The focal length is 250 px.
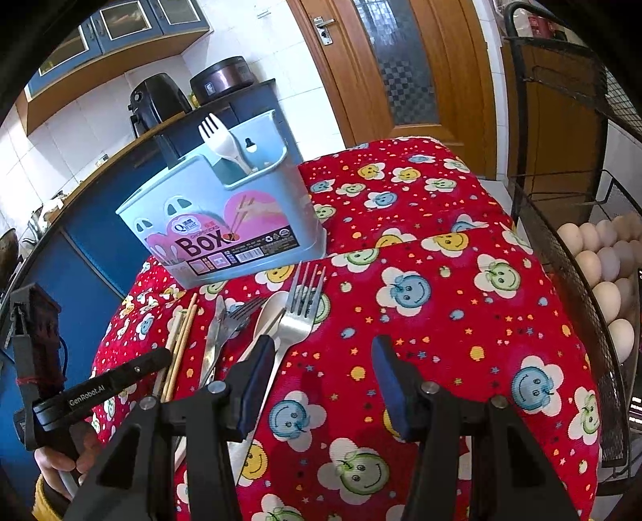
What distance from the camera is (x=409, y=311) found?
0.158m

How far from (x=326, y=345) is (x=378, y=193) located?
0.651 feet

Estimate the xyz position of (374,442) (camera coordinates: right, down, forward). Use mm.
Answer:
(29, 88, 110)

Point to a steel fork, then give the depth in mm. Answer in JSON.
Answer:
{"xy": [299, 317], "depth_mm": 183}

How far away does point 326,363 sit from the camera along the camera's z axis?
0.156m

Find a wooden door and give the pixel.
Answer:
[393,68]

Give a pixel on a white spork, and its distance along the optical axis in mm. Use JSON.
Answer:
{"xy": [221, 140], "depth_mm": 191}

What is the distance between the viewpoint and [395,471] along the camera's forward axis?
0.094 m

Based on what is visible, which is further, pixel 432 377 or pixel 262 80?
pixel 262 80

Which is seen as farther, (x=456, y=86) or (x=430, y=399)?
(x=456, y=86)

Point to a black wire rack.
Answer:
(570, 225)

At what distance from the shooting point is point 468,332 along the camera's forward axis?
0.425 ft

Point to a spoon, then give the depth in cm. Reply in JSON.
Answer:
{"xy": [269, 317], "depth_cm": 19.0}

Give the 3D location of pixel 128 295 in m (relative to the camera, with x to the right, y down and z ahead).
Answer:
(-0.350, 0.031, 0.344)

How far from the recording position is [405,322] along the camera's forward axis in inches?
6.05

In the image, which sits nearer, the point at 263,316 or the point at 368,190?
the point at 263,316

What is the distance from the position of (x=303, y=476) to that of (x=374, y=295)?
0.130 metres

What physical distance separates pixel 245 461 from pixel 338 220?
24.5 cm

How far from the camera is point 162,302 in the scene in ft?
0.928

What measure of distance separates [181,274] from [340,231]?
18.5 cm

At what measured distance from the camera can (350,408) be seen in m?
0.129

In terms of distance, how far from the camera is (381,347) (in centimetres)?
10.5
